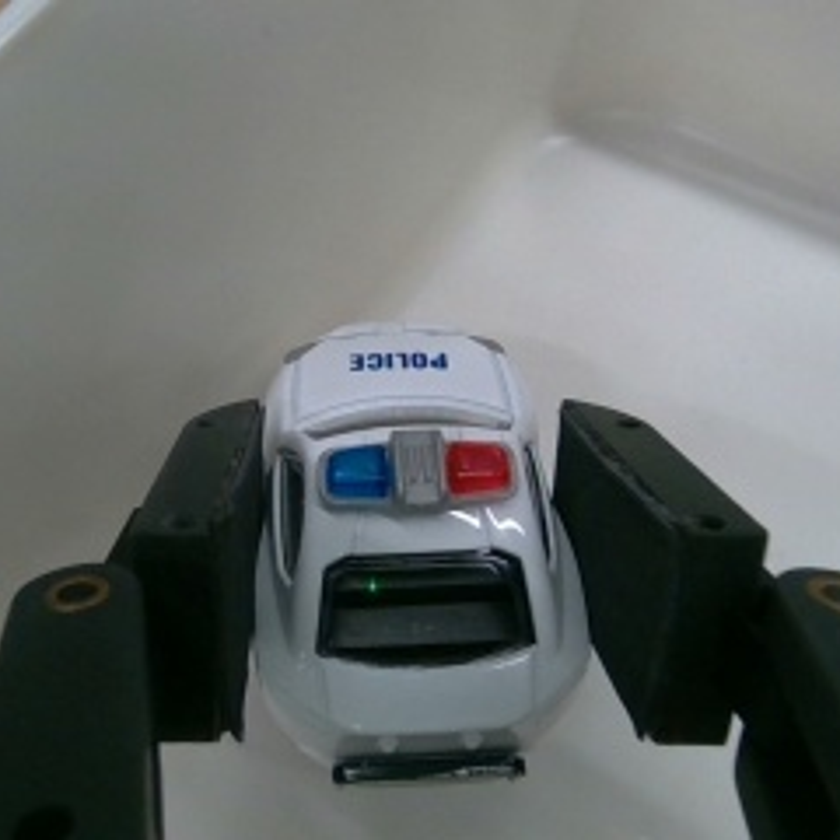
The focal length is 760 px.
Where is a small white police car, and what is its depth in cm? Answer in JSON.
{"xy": [421, 624], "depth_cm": 7.8}
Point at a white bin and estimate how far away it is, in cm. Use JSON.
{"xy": [736, 197], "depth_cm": 15.7}
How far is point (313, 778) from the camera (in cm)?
12.8
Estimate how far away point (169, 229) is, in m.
0.101
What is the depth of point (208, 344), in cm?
12.0
